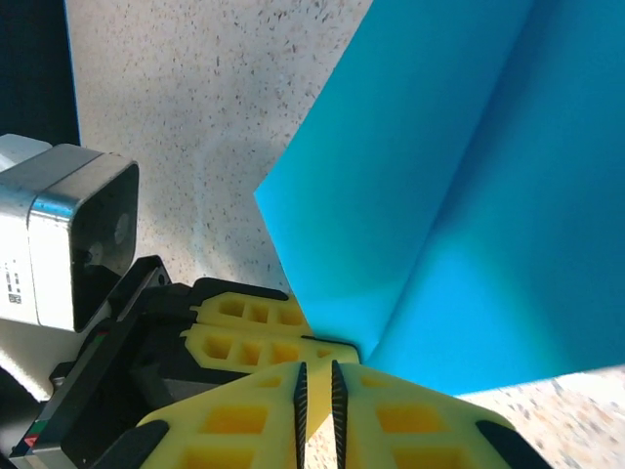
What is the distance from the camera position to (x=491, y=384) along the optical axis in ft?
0.40

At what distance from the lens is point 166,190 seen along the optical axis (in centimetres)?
31.6

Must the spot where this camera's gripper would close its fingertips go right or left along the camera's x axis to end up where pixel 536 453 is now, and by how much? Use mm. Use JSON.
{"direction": "right", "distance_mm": 30}

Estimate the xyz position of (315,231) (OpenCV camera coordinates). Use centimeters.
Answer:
(0.1, -0.2, 11.7)

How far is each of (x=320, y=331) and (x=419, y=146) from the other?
3.02 inches

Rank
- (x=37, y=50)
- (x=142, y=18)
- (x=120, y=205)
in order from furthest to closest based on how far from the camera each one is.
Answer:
(x=37, y=50)
(x=142, y=18)
(x=120, y=205)

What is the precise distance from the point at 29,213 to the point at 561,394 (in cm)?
14.9

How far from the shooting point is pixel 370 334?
14.6cm

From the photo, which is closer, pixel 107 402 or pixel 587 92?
pixel 587 92

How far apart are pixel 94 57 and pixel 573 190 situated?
1.593ft

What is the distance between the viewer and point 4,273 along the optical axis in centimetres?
9.3

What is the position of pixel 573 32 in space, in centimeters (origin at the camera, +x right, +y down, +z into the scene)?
(6.5, -5.1, 9.4)

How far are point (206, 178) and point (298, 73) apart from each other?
11.1 centimetres

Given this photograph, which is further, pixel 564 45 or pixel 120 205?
pixel 120 205

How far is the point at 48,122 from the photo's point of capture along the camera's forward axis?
533mm

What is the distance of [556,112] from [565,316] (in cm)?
5.5

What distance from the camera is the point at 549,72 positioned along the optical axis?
0.323ft

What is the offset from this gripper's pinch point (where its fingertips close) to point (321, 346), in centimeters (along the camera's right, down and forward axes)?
(0.1, 0.5, 4.8)

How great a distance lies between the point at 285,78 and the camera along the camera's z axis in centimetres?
18.2

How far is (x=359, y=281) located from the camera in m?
0.13

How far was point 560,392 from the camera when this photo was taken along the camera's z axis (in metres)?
0.11

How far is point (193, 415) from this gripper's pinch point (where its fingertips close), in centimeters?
3.6

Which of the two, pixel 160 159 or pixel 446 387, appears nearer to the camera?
pixel 446 387

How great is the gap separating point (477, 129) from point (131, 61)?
1.078 feet

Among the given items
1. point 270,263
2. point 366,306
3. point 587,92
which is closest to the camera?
point 587,92

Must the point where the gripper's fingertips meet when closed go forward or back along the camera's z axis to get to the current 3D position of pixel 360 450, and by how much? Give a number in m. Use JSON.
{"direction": "back", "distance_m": 0.037}

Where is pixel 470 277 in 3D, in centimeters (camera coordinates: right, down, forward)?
(4.9, 1.2, 12.0)
